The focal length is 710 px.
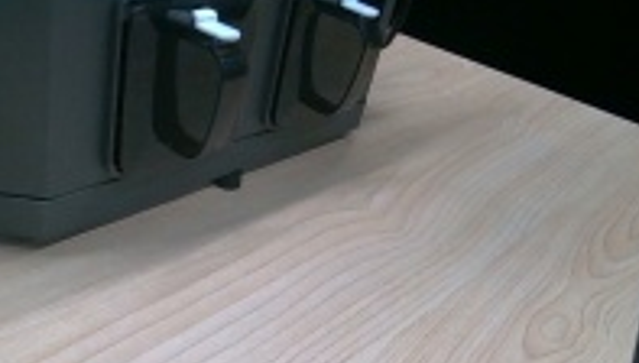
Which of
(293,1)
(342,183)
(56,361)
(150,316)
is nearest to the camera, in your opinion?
(56,361)

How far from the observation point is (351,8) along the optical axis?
43.2 centimetres

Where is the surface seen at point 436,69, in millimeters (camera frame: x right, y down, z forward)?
(121, -118, 798)

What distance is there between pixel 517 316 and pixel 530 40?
2.074ft

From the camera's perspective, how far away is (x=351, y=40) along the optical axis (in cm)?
45.5

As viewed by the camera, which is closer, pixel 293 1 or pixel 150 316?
pixel 150 316

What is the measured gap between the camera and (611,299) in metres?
0.43

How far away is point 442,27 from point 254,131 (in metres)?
0.63

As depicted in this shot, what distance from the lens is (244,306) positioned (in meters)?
0.34

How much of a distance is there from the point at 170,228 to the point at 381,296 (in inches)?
4.81

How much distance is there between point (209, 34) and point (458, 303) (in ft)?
0.63

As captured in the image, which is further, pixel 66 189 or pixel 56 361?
pixel 66 189

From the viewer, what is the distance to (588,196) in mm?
561

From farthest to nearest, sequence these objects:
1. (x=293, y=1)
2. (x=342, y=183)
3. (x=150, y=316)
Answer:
(x=342, y=183), (x=293, y=1), (x=150, y=316)

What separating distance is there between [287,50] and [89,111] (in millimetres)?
145

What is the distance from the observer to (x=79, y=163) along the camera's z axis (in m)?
0.34

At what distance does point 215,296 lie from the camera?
34.3 centimetres

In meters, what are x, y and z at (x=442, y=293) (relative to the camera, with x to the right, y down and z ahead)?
(0.065, 0.061, 0.392)

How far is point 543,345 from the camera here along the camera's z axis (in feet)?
1.21

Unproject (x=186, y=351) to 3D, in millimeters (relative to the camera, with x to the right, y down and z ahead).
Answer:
(-59, 75, 302)

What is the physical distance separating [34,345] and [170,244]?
108mm

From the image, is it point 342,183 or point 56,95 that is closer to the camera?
point 56,95

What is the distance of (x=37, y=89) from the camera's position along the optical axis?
0.31m
